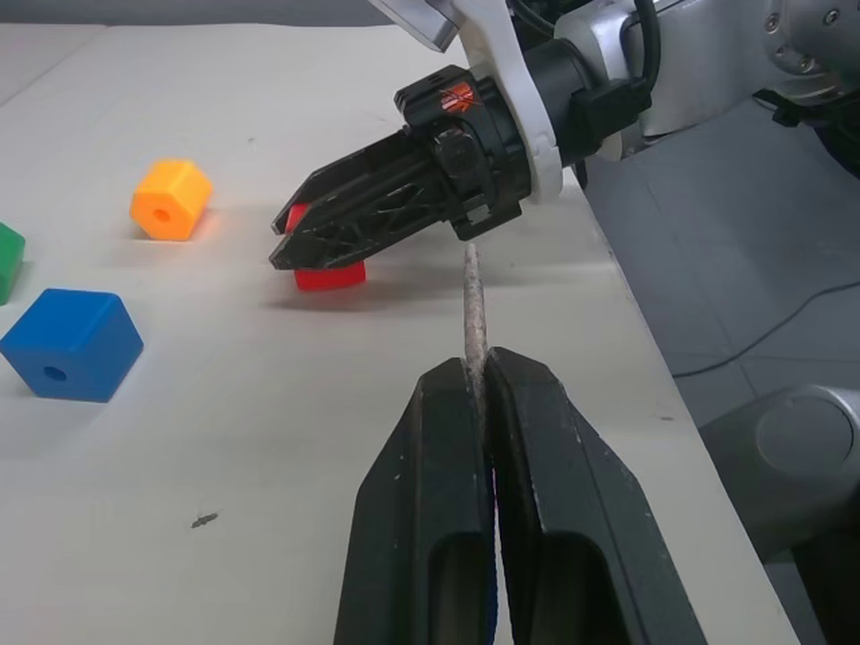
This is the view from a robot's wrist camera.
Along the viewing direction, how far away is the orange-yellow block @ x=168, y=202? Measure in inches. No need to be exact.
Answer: Measured from the camera, the orange-yellow block @ x=168, y=202 is 10in away.
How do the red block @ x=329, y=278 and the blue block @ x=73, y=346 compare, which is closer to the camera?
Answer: Out of the red block @ x=329, y=278 and the blue block @ x=73, y=346, closest to the camera is the blue block.
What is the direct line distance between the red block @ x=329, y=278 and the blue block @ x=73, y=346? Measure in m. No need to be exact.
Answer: distance from the red block @ x=329, y=278 to the blue block @ x=73, y=346 is roughly 0.10m
